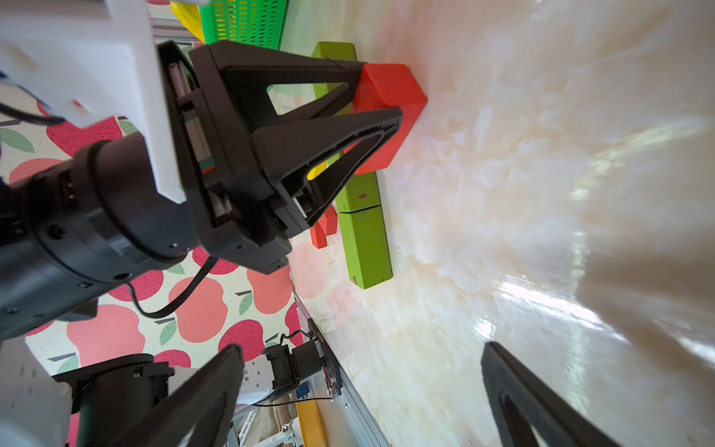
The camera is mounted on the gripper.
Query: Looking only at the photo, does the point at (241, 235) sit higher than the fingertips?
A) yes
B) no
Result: A) yes
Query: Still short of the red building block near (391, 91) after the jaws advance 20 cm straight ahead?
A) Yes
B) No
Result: B) No
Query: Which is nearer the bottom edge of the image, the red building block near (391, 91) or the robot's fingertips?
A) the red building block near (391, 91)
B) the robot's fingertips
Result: B) the robot's fingertips
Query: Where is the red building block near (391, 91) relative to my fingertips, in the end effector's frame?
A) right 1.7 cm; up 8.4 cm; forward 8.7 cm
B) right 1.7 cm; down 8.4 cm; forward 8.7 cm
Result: A) right 1.7 cm; up 8.4 cm; forward 8.7 cm
